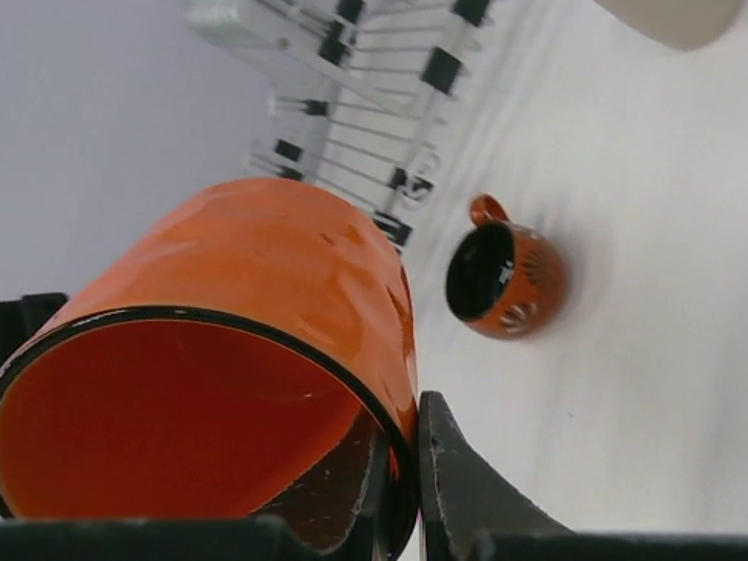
The gripper's maximum opening is 6 cm. Is the mug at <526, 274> too wide to go between the fingers? (Y/N)
Y.
Ignoring horizontal offset, is the dish rack at <393, 51> down or up from the mug in the frame?
up
Is the dish rack at <393, 51> found to the left or right of the mug in this wrist-cam image?
left
To get the mug over to the dish rack at <393, 51>, would it have to move closer to the camera or farther from the camera?
farther
